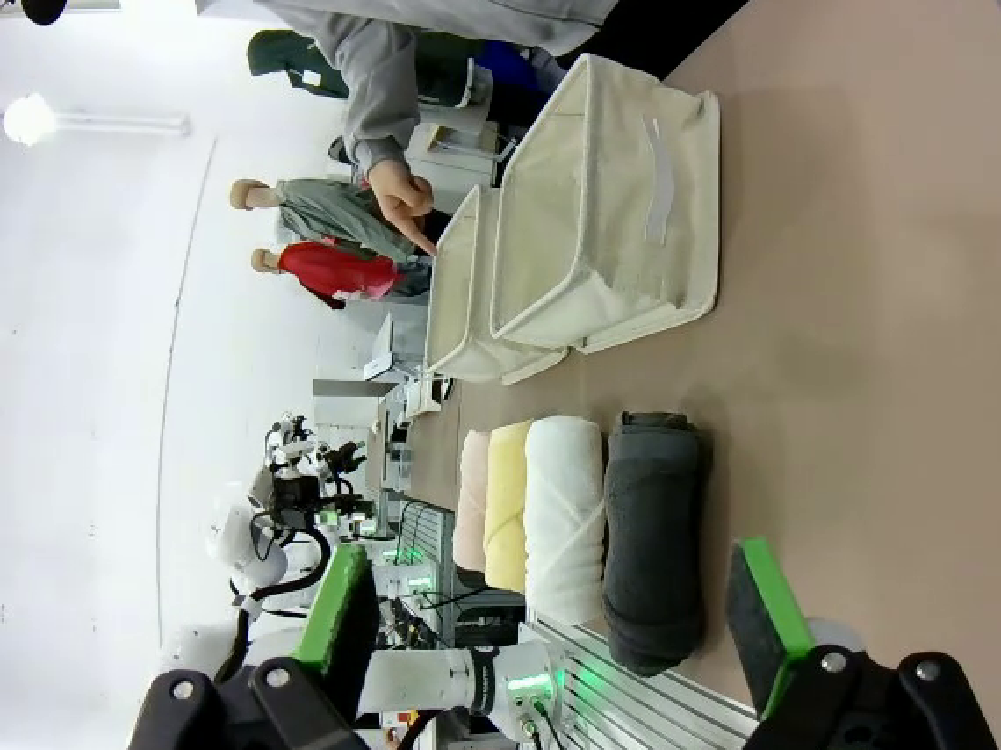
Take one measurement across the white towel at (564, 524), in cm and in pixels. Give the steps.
Actual size ≈ 21.3 cm
Edges: (564, 417), (564, 622)
Size in pixels = 622 - 417 = 205 px
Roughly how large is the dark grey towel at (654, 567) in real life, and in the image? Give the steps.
Actual size ≈ 21.2 cm
Edges: (654, 413), (654, 673)
Size in pixels = 673 - 413 = 260 px
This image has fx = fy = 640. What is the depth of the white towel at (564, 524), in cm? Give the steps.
Depth = focal length · actual size / size in pixels = 640 · 21.3 / 205 = 66.5 cm
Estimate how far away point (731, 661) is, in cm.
45.4
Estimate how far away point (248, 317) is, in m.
5.180
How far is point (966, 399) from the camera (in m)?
0.296
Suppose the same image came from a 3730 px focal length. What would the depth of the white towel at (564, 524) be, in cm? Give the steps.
Depth = focal length · actual size / size in pixels = 3730 · 21.3 / 205 = 387.6 cm
